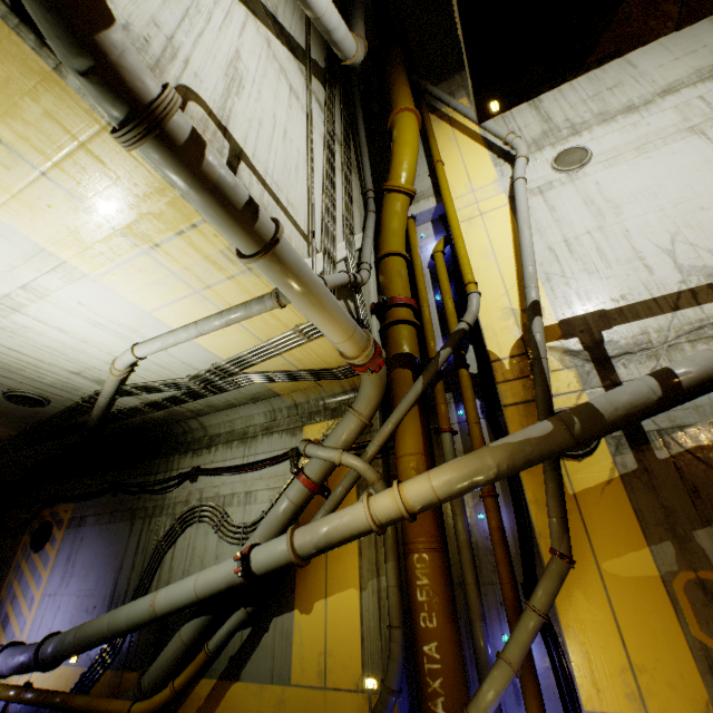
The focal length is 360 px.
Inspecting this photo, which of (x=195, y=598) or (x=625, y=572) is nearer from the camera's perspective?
(x=625, y=572)

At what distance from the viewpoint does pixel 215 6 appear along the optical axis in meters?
5.37

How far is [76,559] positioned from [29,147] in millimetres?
10493

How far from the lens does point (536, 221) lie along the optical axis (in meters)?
8.00

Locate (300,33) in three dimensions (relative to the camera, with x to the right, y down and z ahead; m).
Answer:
(-1.45, -8.33, 9.20)

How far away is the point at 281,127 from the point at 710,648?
962 centimetres

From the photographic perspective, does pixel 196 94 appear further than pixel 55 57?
Yes

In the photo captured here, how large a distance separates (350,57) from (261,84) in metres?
3.90

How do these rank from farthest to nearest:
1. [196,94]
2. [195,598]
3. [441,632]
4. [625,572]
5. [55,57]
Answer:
[195,598]
[441,632]
[625,572]
[196,94]
[55,57]

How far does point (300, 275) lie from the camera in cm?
443

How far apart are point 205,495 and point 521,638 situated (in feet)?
23.0

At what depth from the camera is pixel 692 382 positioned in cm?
441

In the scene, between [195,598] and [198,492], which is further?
[198,492]

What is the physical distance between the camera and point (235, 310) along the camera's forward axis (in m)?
5.41

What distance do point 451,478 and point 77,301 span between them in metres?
6.17

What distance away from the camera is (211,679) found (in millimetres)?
6512

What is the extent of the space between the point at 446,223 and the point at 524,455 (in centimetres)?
701

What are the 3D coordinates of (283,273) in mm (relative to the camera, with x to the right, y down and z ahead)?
(-878, -999, 4289)

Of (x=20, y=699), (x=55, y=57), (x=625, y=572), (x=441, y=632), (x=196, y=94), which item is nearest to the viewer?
(x=55, y=57)

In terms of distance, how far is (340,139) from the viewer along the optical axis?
10.2m

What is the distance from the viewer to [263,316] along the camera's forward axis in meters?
5.88

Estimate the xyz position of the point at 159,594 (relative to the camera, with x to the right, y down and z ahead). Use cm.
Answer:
(-354, 428, 641)

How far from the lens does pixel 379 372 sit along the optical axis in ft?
21.3
